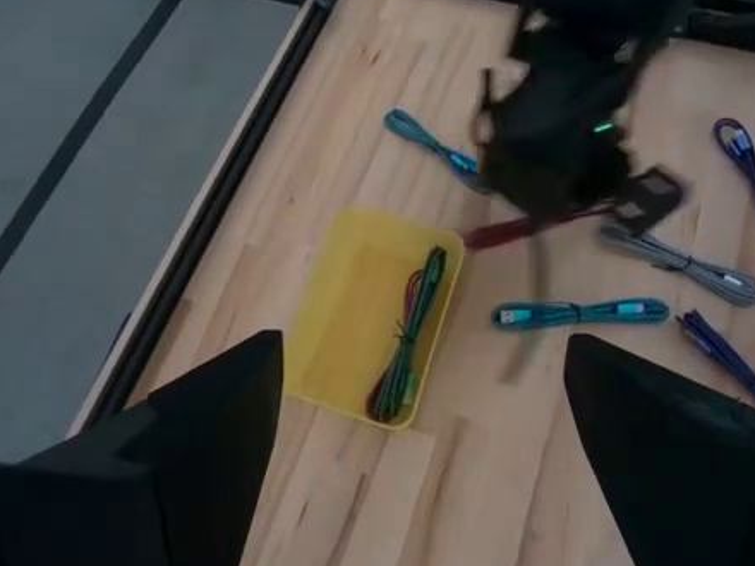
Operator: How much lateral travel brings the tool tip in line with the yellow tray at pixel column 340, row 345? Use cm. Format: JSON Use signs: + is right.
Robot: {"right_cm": -5.5}
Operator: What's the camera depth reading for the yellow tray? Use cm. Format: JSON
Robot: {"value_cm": 54.7}
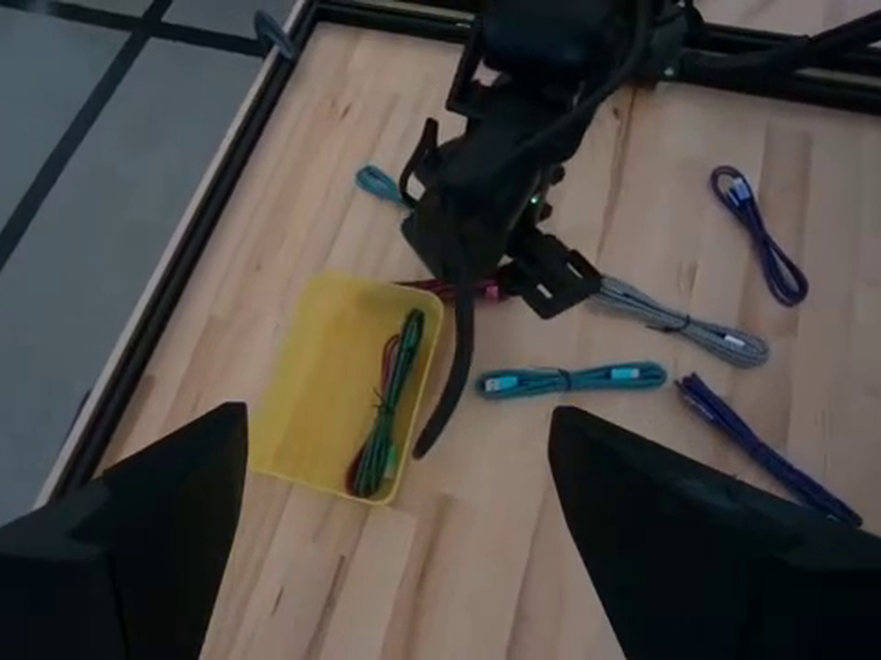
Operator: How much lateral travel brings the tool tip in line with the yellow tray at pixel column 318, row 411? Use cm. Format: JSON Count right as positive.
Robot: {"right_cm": -4.7}
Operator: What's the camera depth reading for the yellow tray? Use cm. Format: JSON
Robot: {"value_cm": 55.0}
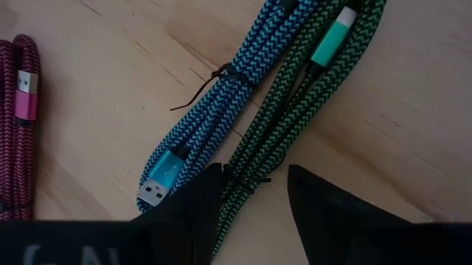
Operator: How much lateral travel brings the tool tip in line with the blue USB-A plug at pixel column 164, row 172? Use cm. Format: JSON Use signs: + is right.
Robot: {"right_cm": -4.7}
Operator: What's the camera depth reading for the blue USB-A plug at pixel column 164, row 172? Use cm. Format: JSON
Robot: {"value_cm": 12.1}
